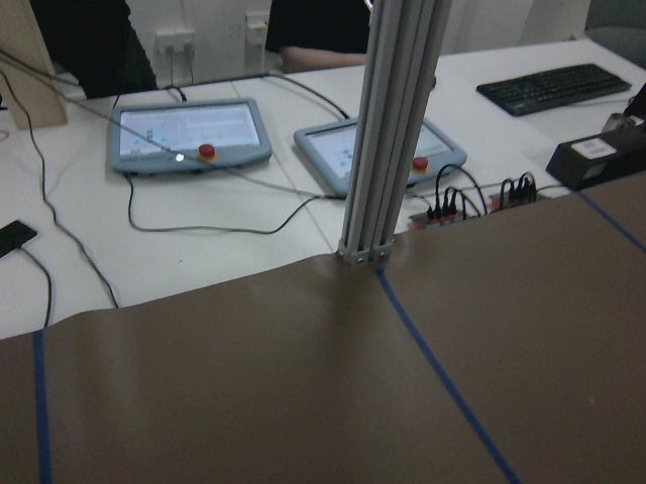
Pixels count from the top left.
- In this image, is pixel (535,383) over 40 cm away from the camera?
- yes
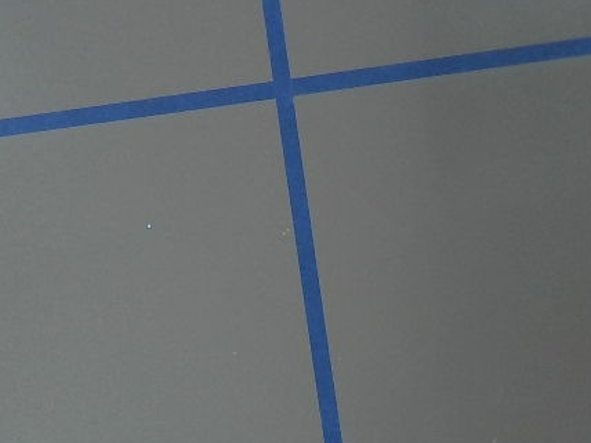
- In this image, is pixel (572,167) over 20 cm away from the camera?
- yes
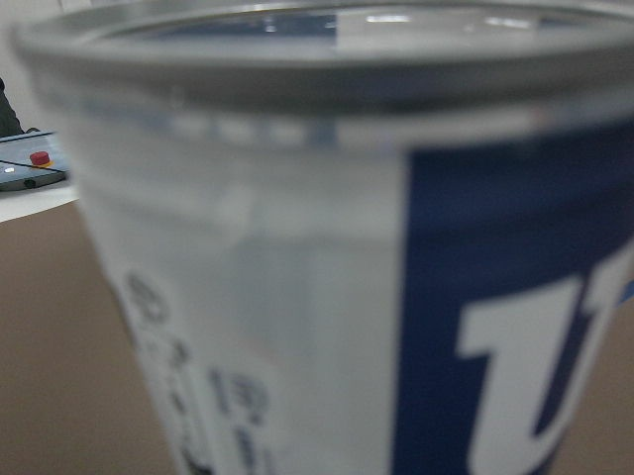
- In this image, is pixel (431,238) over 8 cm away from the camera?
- yes
